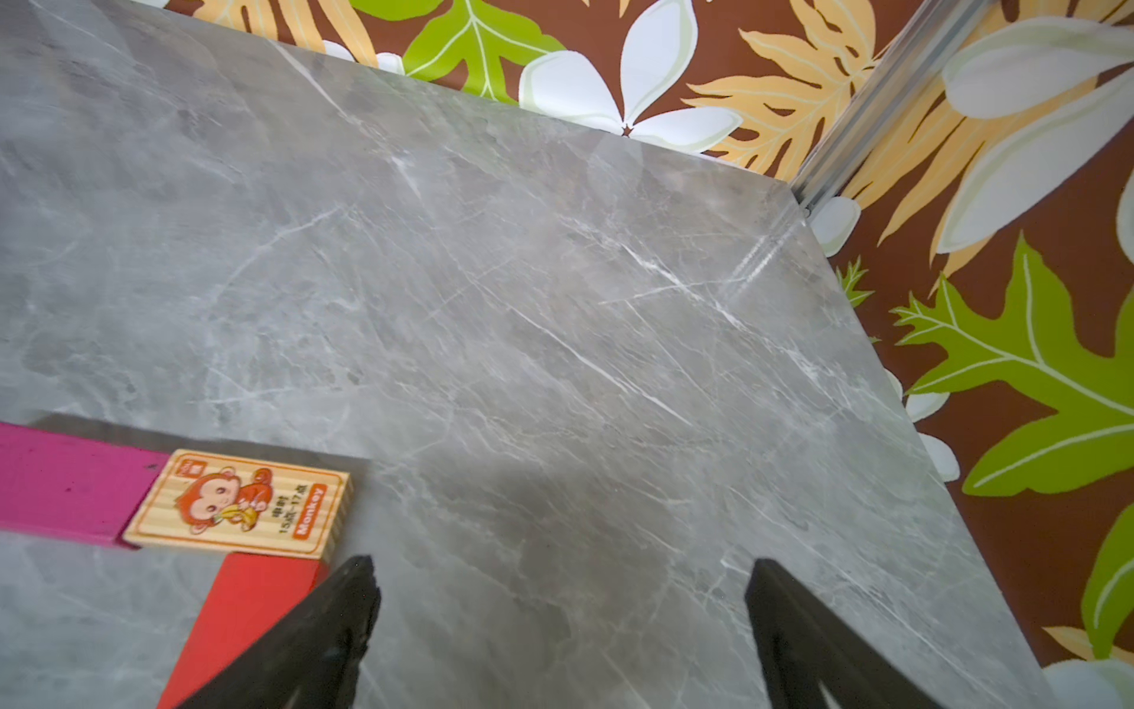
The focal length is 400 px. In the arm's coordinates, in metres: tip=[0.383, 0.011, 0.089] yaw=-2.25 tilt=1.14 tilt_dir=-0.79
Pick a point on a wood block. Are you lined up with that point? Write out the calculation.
Wood block: at (222, 503)
Going straight down, the gripper lands at: (518, 622)
Error right in the image ≈ -0.109 m
Error up in the image ≈ 0.027 m
Image right, in the arm's axes = (cos(yaw), sin(yaw)) = (cos(-2.25), sin(-2.25)) = (-0.628, -0.778)
Image up, in the arm's axes = (-sin(yaw), cos(yaw)) = (0.778, -0.628)
Move = error right × image right + error up × image up = -0.109 × (-0.628, -0.778) + 0.027 × (0.778, -0.628) = (0.089, 0.068) m
New position = tip + move = (0.383, 0.011) + (0.089, 0.068) = (0.472, 0.079) m
Length of the move = √(0.089² + 0.068²) = 0.112 m
Lined up (within 0.02 m)? 0.112 ≥ 0.02, so no
